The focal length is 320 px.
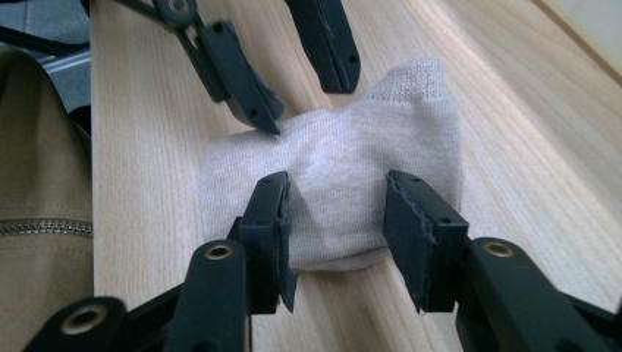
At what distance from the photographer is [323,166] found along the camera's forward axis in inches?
4.02

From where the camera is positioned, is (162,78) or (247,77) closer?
(247,77)

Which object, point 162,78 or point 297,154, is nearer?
point 297,154

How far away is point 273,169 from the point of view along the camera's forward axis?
4.03 inches

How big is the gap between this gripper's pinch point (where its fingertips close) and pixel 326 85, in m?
0.047

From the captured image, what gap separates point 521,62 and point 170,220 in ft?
0.572

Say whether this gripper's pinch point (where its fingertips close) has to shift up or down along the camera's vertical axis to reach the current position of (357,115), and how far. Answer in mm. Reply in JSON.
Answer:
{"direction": "up", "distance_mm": 26}

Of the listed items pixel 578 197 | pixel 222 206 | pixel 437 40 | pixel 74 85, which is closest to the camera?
pixel 222 206

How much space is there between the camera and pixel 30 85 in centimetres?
19.1

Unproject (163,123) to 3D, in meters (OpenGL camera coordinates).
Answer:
(-0.072, 0.025, -0.155)

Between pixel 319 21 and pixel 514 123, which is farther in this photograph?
pixel 514 123

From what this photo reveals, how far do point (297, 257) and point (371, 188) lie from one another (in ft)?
0.102

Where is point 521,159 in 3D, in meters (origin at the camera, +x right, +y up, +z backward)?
(0.085, 0.007, -0.128)

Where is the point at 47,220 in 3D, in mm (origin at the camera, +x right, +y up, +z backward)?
(-125, -21, -151)

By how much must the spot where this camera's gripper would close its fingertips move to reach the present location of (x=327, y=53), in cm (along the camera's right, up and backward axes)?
(-0.2, 5.1, -0.4)

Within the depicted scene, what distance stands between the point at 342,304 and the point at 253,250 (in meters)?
0.057

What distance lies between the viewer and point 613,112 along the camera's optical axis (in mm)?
133

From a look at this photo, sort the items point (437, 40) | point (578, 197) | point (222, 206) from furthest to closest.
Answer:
1. point (437, 40)
2. point (578, 197)
3. point (222, 206)

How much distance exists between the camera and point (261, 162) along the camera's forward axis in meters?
0.106

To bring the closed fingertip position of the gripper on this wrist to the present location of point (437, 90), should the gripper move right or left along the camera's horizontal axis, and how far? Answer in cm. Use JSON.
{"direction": "right", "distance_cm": 2.8}

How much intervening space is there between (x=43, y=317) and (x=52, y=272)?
0.019 m

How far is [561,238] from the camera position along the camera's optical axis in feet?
0.370

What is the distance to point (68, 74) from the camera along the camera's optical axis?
1.099 m

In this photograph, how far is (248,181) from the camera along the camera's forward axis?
99mm

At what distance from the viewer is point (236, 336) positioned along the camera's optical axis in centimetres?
4.7

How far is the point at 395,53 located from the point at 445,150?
8.6cm

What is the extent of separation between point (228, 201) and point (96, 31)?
176 millimetres
